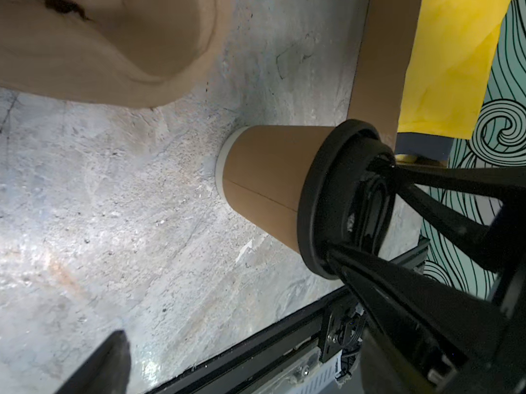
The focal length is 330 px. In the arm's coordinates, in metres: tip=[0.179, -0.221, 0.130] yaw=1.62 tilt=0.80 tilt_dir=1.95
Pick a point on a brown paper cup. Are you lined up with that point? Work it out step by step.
Brown paper cup: pixel (267, 155)
Spot straight below the gripper: (83, 219)
Offset right in the image: about 0.094 m
Offset up in the image: about 0.025 m
Image right, in the arm's axes = (cos(yaw), sin(yaw)) = (cos(1.62), sin(1.62)) = (-0.049, 0.999)
Image up, in the arm's axes = (-sin(yaw), cos(yaw)) = (-0.999, -0.049)
Move = offset right * image right + offset up * image up = 0.094 * (-0.049, 0.999) + 0.025 * (-0.999, -0.049) = (-0.030, 0.093) m
Goal = tip + move = (0.179, -0.221) + (-0.030, 0.093) = (0.149, -0.128) m
Distance to move = sqrt((-0.030)^2 + 0.093^2) = 0.098 m
Lined up (within 0.02 m)? 0.098 >= 0.02, so no
